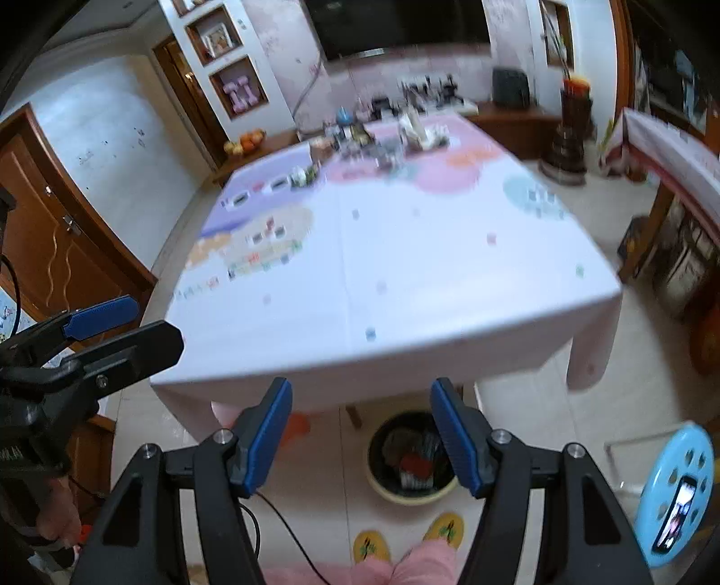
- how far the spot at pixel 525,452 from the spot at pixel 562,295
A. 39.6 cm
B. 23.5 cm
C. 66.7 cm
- B
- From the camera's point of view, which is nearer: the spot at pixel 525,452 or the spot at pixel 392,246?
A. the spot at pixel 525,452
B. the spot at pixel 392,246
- A
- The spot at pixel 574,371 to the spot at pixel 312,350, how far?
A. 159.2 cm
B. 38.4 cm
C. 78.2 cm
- B
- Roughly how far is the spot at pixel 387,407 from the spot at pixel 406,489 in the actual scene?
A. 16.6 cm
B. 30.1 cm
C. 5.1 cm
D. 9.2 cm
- B
